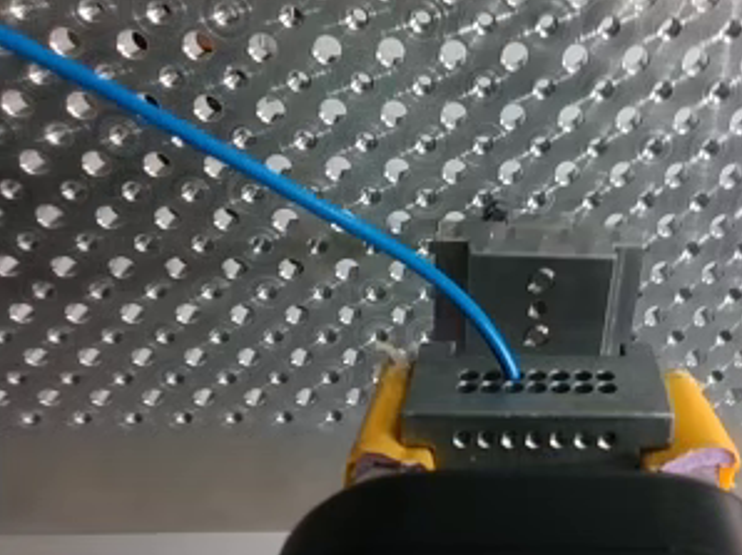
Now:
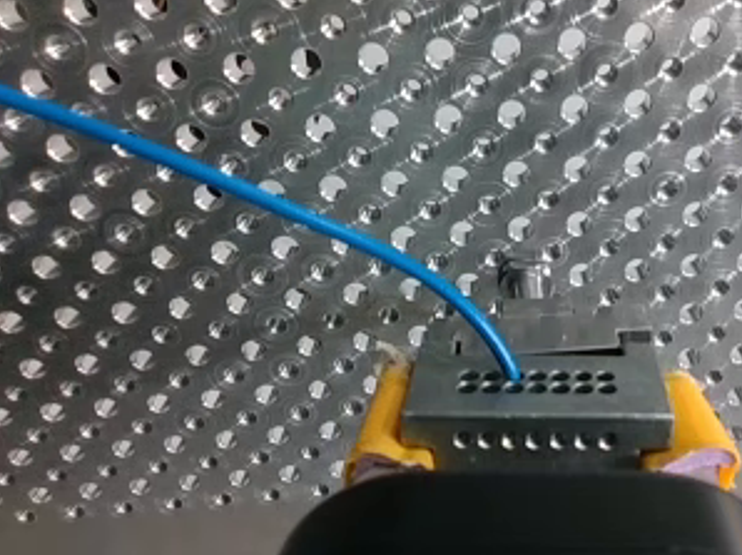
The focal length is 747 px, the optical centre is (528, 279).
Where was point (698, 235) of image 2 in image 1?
[677, 196]
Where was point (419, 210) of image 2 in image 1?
[415, 143]
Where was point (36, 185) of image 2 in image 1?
[34, 76]
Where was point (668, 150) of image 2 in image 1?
[659, 109]
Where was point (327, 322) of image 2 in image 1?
[311, 247]
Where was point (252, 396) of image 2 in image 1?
[227, 315]
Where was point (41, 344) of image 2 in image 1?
[18, 242]
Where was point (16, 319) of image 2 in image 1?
out of view
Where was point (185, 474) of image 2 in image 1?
[149, 388]
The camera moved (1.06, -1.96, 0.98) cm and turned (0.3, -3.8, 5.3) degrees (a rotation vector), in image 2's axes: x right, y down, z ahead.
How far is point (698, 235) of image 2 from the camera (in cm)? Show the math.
Match in image 1: (677, 196)
Lens distortion: small
With the camera's turn undone = (677, 196) rotated by (-0.3, 3.8, -5.3) degrees = (721, 183)
Shift in y = 183 − 235 = -52 px
Pixels from centre = 183 − 279 = -96 px
Depth = (focal length × move down − pixels from centre × move ahead) / shift = (747 × (-1.96) − (-96) × 0.98) / (-52) = (-1464.12 − (-94.08)) / (-52) = -1370.04 / (-52) = 26.3 cm
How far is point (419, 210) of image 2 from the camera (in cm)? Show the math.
Match in image 1: (415, 143)
Lens distortion: small
With the camera's turn undone = (415, 143) rotated by (-0.3, 3.8, -5.3) degrees = (454, 157)
Shift in y = 157 − 210 = -53 px
Pixels from centre = 157 − 279 = -122 px
Depth = (focal length × move down − pixels from centre × move ahead) / shift = (747 × (-1.96) − (-122) × 0.98) / (-53) = (-1464.12 − (-119.56)) / (-53) = -1344.56 / (-53) = 25.4 cm
